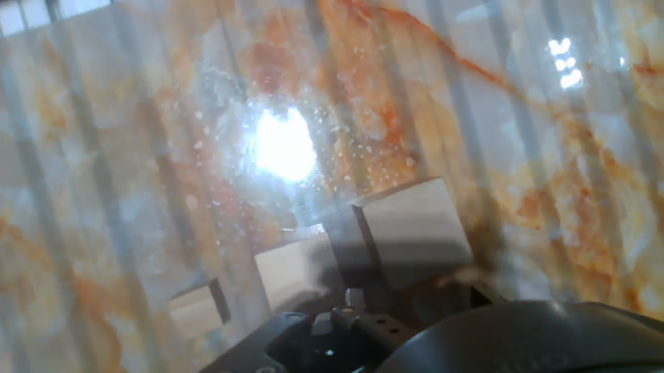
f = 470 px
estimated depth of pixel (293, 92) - 13.9 in
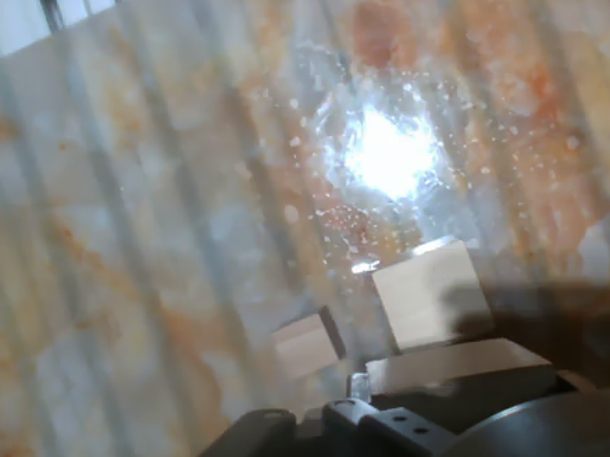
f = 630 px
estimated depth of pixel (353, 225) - 14.6 in
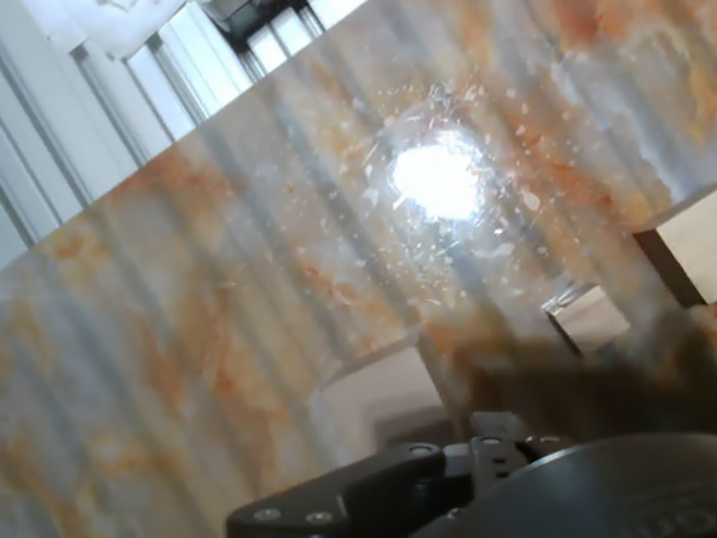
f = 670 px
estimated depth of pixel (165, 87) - 17.0 in
